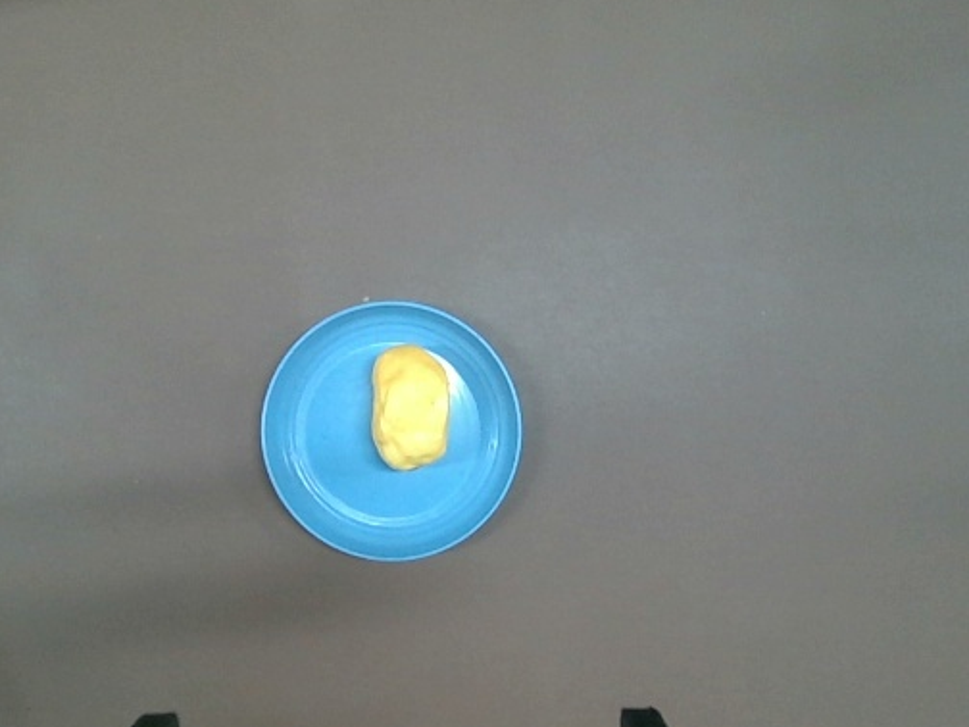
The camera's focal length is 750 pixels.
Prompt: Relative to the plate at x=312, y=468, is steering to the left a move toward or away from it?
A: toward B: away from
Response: A

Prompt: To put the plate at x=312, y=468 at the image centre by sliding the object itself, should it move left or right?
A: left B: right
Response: B

